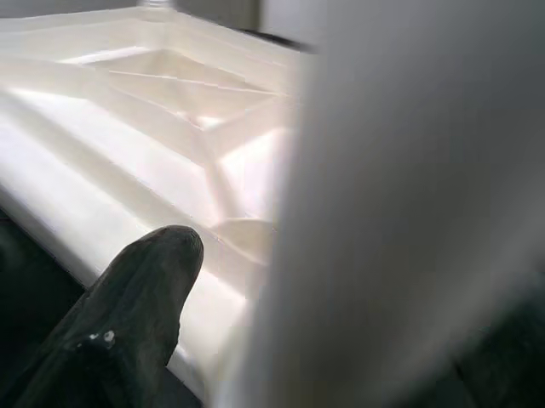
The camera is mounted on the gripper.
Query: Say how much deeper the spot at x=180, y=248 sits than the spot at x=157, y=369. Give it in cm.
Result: 2.0 cm.
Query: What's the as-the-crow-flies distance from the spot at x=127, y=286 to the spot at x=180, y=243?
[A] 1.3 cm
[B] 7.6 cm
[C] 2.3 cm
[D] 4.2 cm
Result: [C]
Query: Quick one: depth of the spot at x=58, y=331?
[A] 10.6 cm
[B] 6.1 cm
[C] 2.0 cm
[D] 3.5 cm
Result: [B]
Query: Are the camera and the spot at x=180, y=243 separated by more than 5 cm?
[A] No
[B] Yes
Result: [B]
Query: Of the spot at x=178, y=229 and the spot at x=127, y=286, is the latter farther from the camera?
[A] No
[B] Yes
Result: [A]
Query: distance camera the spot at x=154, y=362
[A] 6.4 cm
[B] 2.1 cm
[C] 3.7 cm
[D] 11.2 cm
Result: [A]
